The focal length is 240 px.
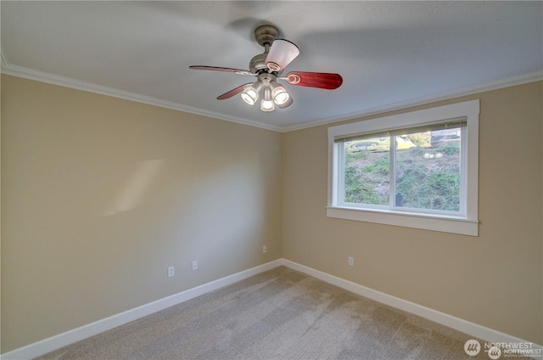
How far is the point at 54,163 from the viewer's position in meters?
2.05

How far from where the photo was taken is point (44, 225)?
2.02m

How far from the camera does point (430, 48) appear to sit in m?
1.58

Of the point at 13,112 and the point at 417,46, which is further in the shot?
the point at 13,112

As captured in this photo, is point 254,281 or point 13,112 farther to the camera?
point 254,281

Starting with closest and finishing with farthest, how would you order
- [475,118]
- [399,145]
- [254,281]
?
1. [475,118]
2. [399,145]
3. [254,281]

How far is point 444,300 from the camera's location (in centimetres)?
239

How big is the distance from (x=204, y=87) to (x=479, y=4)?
200 cm

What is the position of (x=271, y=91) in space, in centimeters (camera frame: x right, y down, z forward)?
(0, -57, 152)

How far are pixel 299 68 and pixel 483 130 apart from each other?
5.95 feet

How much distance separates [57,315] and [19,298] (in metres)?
0.32

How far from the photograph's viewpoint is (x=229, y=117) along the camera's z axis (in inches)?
128

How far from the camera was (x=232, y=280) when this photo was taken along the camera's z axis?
10.8 ft

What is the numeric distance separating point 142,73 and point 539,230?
11.5 ft

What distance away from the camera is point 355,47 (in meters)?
1.58

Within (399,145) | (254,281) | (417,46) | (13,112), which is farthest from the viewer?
(254,281)

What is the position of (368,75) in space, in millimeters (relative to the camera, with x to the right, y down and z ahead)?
(818, -875, 2002)

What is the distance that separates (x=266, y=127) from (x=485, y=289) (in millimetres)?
3151

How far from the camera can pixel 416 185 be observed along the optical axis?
2697 millimetres

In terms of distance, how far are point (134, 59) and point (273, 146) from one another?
2399 millimetres

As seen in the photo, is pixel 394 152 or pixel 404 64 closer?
pixel 404 64

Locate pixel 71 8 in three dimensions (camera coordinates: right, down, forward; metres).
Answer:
(-1.03, -0.88, 1.22)

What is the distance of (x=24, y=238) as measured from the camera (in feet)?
6.35
